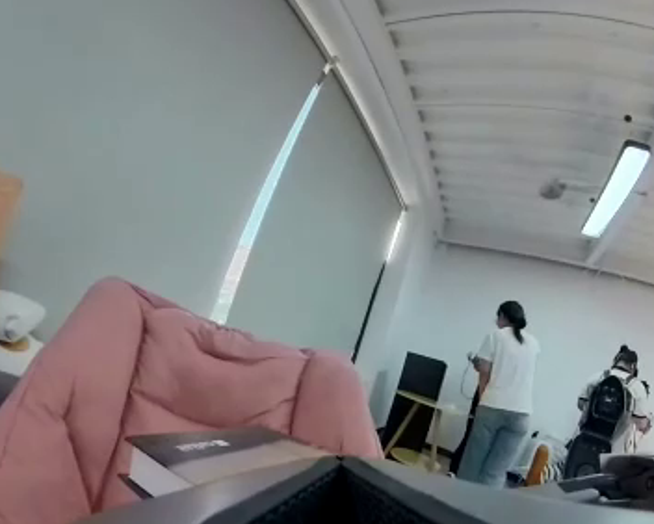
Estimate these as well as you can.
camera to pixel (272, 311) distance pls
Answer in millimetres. 1534
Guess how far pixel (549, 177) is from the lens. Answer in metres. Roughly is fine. 2.19
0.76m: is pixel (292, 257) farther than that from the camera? Yes
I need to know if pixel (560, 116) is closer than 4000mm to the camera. Yes
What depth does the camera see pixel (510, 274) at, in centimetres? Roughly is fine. 312
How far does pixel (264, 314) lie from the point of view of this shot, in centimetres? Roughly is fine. 149
